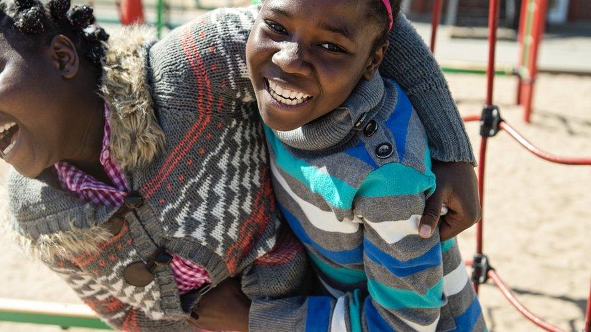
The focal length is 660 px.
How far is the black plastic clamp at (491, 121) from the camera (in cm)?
213.1
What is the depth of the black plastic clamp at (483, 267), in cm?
222.3
